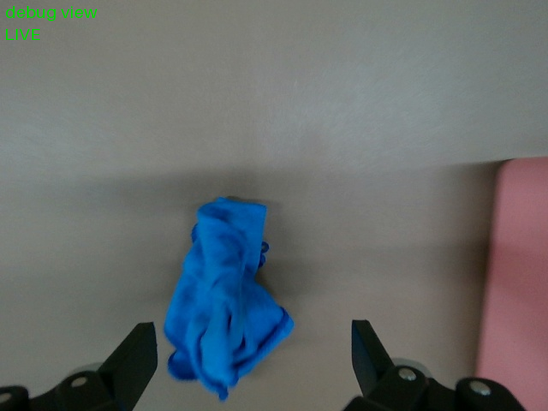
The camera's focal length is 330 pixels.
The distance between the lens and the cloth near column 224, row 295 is 23 cm.
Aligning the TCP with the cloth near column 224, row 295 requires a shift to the left.
